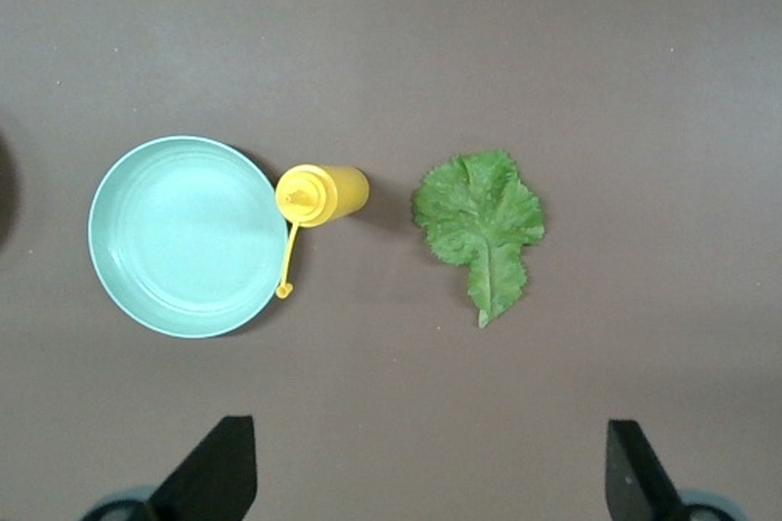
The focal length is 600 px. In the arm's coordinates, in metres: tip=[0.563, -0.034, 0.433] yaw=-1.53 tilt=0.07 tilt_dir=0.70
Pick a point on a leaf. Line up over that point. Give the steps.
Leaf: pixel (477, 213)
Going straight down, the gripper lands at: (478, 248)
Gap right in the picture ≈ -0.001 m
Gap up in the picture ≈ 0.034 m
Picture right, in the arm's axes = (cos(yaw), sin(yaw)) = (cos(-1.53), sin(-1.53)) = (0.041, -0.999)
Picture up, in the arm's axes = (-sin(yaw), cos(yaw)) = (0.999, 0.041)
Move = gap right × picture right + gap up × picture up = -0.001 × (0.041, -0.999) + 0.034 × (0.999, 0.041) = (0.034, 0.002) m
Goal = tip + move = (0.563, -0.034) + (0.034, 0.002) = (0.597, -0.032) m
Length of the move = √(0.034² + 0.002²) = 0.034 m
Lined up before moving (within 0.02 m)? 0.034 ≥ 0.02, so no
